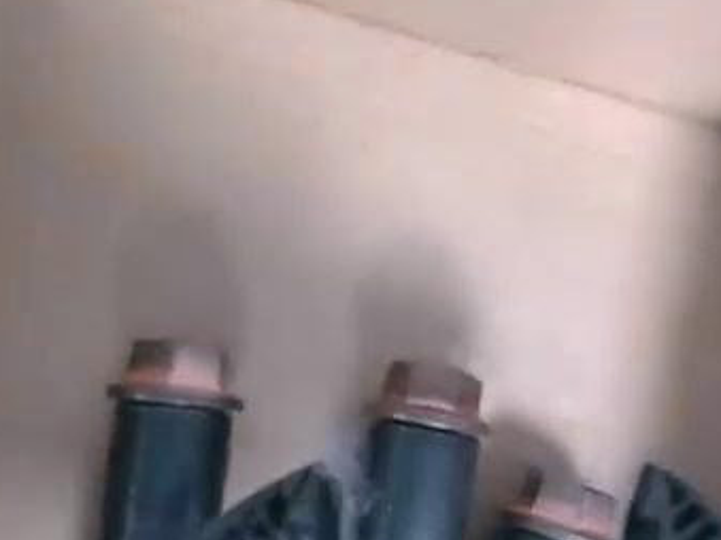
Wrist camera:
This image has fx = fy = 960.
Estimate the camera's range to the spot at 158,273. Use cm. Round it. Approximately 17 centimeters.
The spot at 79,7 is less than 30 centimeters from camera, true? (Y/N) Y.
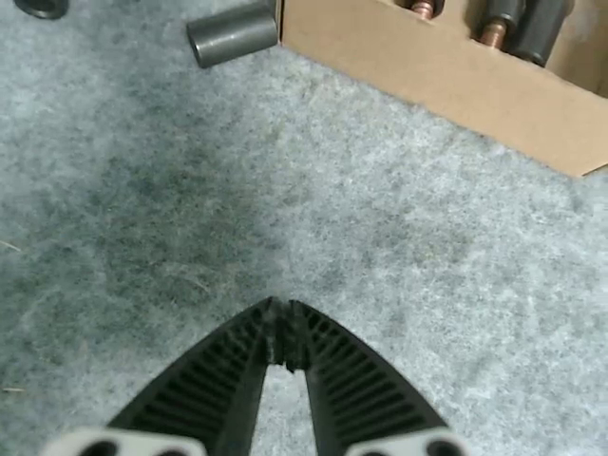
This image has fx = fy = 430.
Estimate the camera's range to the box wall at 427,81. Use cm. Round it. Approximately 17 centimeters.
The spot at 478,377 is less than 26 centimeters from camera, true? (Y/N) Y.
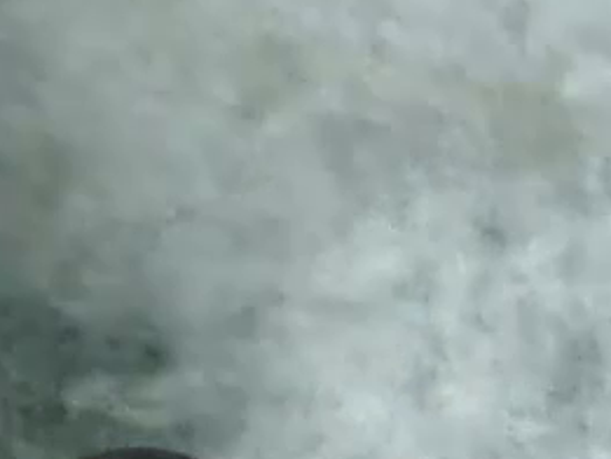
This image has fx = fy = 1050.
Estimate the camera's range to the spot at 139,249. Use cm. Round it. Approximately 17 centimeters.
The spot at 172,104 is less than 40 centimeters from camera, true? (Y/N) Y.
